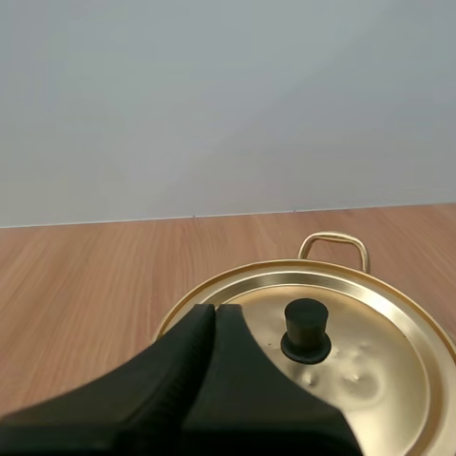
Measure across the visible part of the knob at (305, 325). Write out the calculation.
Real span ≈ 3.3 cm
Opposite edges: (305, 298), (305, 364)
Span in pixels = 364 − 298 = 66 px
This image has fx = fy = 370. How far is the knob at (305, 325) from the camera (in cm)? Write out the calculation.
Depth = focal length × real span ÷ span in pixels = 370 × 3.3 ÷ 66 = 18.5 cm
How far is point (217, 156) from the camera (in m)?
0.464
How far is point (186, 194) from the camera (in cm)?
48.4
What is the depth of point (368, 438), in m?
0.165
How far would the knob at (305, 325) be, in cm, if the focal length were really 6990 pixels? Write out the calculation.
Depth = focal length × real span ÷ span in pixels = 6990 × 3.3 ÷ 66 = 349.5 cm
